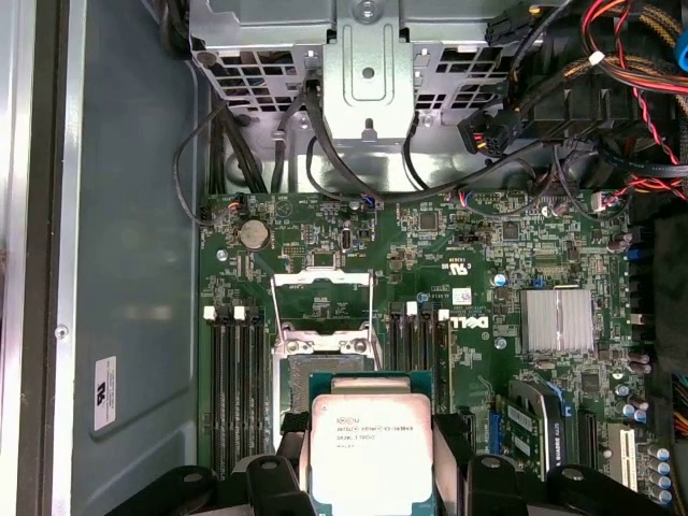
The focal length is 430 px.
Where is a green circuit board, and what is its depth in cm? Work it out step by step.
Pixel: (462, 266)
Edge pixels: (199, 336), (630, 328)
Size in pixels = sqrt((630 - 199)^2 + (336 - 328)^2) = 431 px
Actual size: about 30.1 cm
Distance = focal length * actual size / size in pixels = 430 * 30.1 / 431 = 30.0 cm
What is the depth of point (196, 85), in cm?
30.3
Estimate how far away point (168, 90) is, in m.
0.259
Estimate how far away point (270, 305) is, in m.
0.300
